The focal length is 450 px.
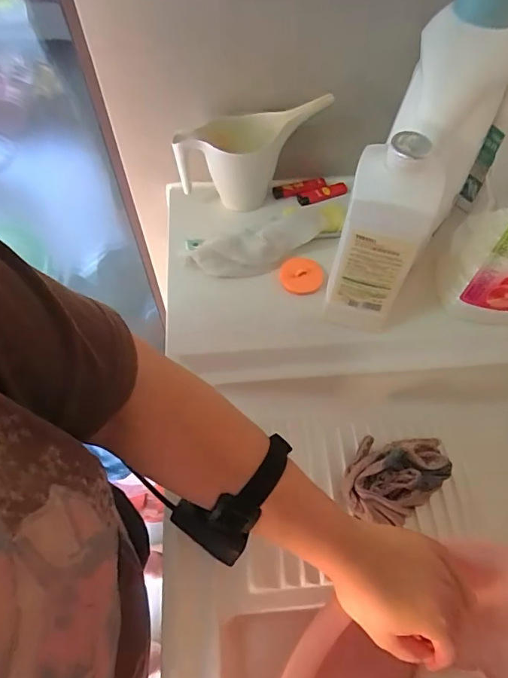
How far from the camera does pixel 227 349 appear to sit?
1.767 feet

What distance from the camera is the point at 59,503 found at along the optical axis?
0.25 metres

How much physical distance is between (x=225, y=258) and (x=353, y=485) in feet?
1.02

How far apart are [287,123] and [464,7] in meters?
0.21

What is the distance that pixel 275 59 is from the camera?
525 mm

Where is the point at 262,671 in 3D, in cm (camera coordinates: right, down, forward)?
(1.0, 32.6, 44.0)

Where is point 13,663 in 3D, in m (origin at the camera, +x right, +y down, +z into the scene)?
(-0.104, 0.142, 0.202)

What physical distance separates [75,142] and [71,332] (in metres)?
2.14

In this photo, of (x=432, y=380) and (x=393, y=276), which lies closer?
(x=393, y=276)

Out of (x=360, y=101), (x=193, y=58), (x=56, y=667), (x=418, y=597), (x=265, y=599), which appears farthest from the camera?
(x=360, y=101)

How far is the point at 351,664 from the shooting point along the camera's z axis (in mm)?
452

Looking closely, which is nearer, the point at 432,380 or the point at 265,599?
the point at 265,599

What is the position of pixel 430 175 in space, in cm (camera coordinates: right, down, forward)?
(14.5, -13.4, 36.3)

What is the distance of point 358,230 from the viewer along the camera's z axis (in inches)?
16.46

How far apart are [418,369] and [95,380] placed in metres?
0.39

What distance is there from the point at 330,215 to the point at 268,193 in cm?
12.0

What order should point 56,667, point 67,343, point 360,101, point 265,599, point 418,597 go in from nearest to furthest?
point 56,667, point 67,343, point 418,597, point 265,599, point 360,101

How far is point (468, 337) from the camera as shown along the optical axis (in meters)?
0.54

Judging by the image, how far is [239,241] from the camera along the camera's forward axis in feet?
1.87

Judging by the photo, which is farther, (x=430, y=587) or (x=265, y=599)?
(x=265, y=599)

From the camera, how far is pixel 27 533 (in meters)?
0.22

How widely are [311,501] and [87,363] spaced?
0.21 metres

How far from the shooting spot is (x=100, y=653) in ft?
0.80
